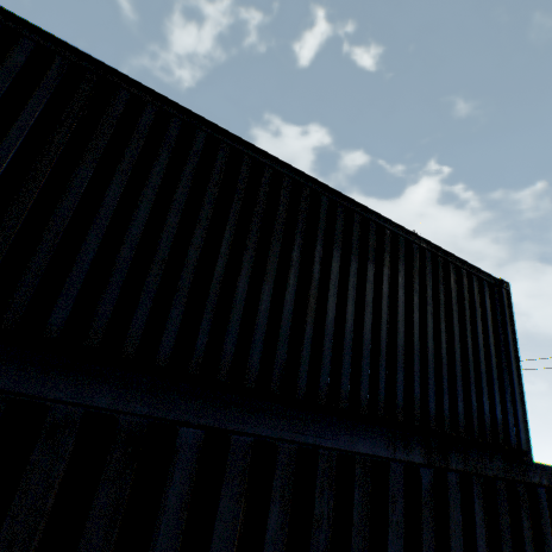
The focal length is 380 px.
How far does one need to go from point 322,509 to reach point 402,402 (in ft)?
9.30

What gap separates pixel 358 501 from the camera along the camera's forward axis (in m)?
2.45

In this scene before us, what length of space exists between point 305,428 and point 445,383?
3713mm

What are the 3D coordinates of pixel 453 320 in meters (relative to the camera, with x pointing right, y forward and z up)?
(2.73, 5.82, -0.67)

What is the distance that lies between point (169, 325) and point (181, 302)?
0.78 feet

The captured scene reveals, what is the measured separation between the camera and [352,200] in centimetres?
531

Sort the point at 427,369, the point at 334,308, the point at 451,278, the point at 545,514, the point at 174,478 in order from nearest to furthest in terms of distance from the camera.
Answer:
1. the point at 174,478
2. the point at 545,514
3. the point at 334,308
4. the point at 427,369
5. the point at 451,278

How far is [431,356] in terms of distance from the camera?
17.5ft

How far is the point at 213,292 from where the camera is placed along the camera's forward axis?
3876 millimetres

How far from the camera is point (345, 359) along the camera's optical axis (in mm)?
4531

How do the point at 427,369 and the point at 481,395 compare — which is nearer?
the point at 427,369

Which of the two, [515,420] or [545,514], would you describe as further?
[515,420]

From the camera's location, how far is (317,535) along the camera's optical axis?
89.0 inches

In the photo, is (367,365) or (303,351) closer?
(303,351)

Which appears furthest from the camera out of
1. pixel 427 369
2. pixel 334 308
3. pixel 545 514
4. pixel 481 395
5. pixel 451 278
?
pixel 451 278

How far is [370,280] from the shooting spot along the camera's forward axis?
5097mm

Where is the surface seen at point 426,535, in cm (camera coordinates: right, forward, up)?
(101, 266, -172)

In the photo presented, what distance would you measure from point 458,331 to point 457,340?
162 mm

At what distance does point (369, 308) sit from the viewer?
495 cm

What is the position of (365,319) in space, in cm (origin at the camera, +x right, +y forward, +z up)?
(115, 486, -54)

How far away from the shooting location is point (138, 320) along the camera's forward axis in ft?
11.3

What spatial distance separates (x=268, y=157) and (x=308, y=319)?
6.76 feet

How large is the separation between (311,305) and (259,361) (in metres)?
0.92
